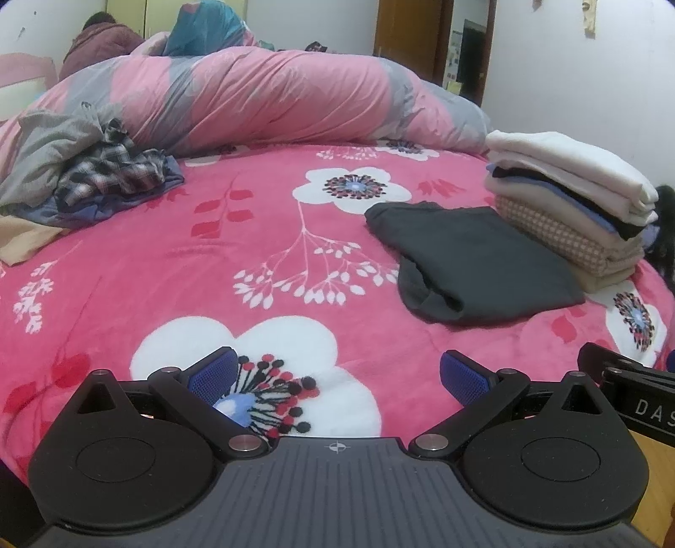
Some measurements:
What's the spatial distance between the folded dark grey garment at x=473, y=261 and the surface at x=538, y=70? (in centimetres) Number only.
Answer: 168.3
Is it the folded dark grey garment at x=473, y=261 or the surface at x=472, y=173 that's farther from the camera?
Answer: surface at x=472, y=173
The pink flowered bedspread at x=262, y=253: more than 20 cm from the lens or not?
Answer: Yes
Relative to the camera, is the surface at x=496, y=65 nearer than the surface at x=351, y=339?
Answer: No
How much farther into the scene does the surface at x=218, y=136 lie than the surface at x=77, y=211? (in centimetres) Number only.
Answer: 29.1
